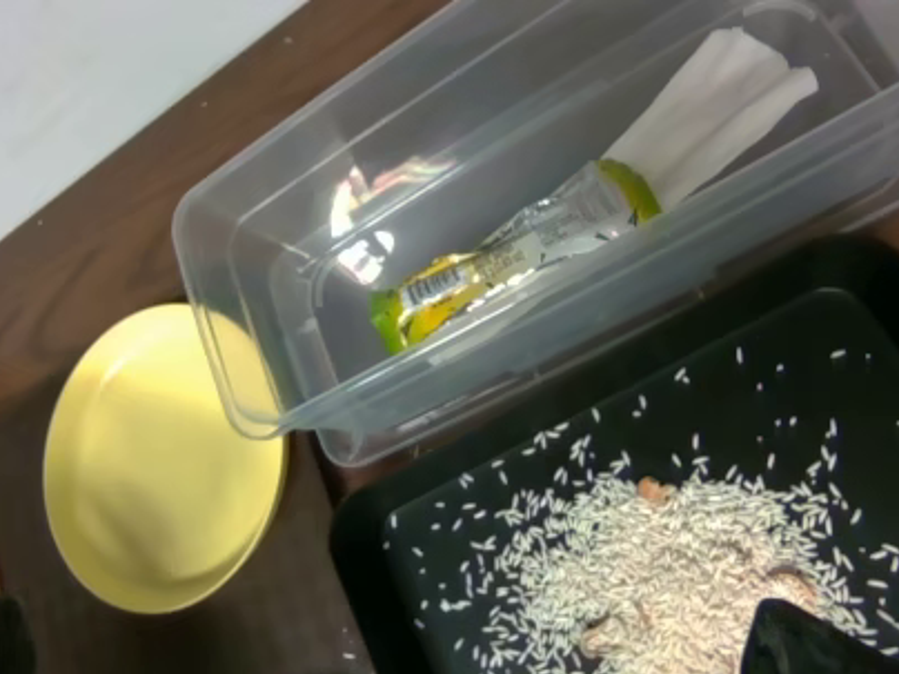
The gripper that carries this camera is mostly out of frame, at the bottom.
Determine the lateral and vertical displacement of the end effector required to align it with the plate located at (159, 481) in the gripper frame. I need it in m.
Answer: left: 0.139, down: 0.163
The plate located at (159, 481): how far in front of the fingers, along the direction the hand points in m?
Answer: 0.315
